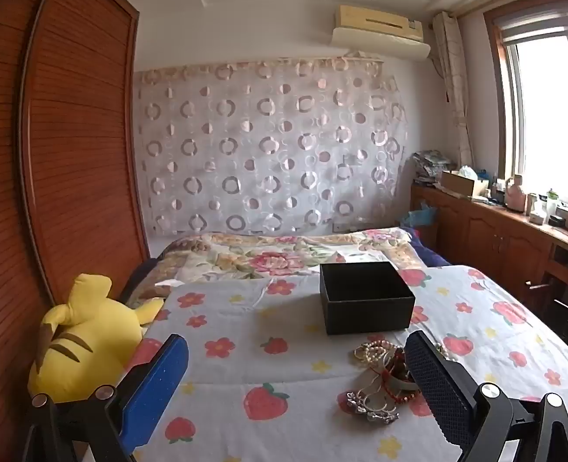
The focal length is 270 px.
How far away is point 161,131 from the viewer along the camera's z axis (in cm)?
199.0

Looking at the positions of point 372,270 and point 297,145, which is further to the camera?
point 297,145

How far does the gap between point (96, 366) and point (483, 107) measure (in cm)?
271.6

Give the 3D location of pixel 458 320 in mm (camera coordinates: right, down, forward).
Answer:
(285, 140, 351)

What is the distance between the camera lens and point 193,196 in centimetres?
217.9

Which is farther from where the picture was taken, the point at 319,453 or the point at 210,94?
the point at 210,94

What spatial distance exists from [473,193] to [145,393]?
6.685ft

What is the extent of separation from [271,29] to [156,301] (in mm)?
2253

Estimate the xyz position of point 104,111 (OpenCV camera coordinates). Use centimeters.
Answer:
(-76.8, -53.1, 87.8)

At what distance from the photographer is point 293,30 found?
1.840 meters

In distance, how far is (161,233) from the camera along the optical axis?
2233 millimetres

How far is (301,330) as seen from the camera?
372 millimetres

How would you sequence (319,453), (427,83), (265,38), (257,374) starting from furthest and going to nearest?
(427,83) > (265,38) > (257,374) > (319,453)

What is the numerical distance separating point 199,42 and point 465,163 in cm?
248.0

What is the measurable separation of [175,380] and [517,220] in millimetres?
1683

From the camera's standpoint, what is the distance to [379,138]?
212.3cm

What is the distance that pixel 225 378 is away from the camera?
0.939ft

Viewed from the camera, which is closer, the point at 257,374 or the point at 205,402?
the point at 205,402

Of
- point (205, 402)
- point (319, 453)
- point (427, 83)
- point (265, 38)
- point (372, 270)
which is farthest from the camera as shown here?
point (427, 83)

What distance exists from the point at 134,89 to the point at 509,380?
271.1cm

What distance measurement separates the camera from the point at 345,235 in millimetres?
1556

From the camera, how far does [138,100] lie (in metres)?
1.882

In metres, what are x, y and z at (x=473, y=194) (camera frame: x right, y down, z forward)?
(1.316, -0.294, 1.532)
